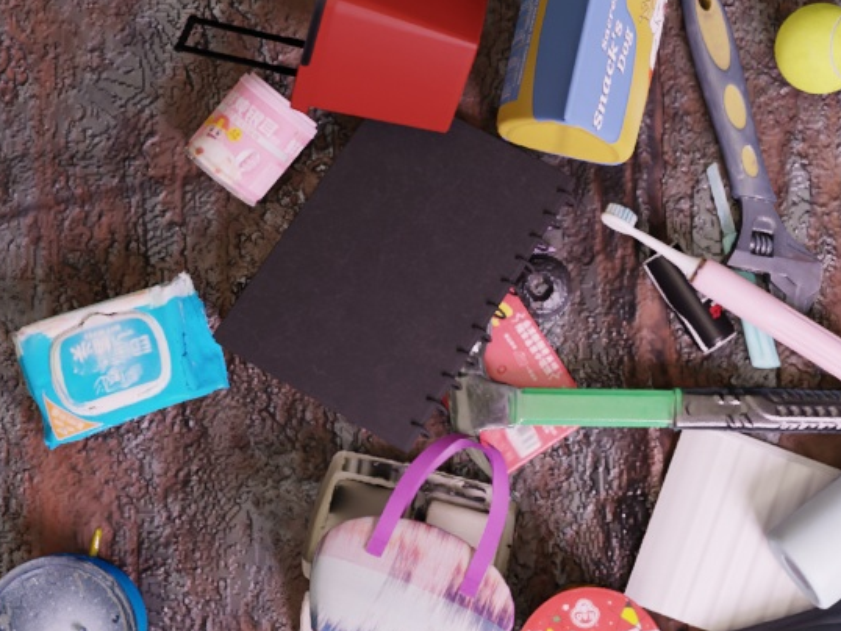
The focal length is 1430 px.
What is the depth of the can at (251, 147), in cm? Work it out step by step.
Edges: (285, 97), (215, 181)
Real size ≈ 8.0 cm
Size in the image = √((285 - 215)² + (181 - 97)²) = 109 px
Depth = focal length × real size / size in the image = 1430 × 8.0 / 109 = 105.0 cm
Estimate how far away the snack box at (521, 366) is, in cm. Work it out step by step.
Edges: (510, 291), (510, 473)
Real size ≈ 13.3 cm
Size in the image = 473 - 291 = 182 px
Depth = focal length × real size / size in the image = 1430 × 13.3 / 182 = 104.5 cm
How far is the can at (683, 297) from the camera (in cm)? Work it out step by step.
Edges: (642, 260), (726, 344)
Real size ≈ 8.7 cm
Size in the image = √((726 - 642)² + (344 - 260)²) = 119 px
Depth = focal length × real size / size in the image = 1430 × 8.7 / 119 = 104.5 cm
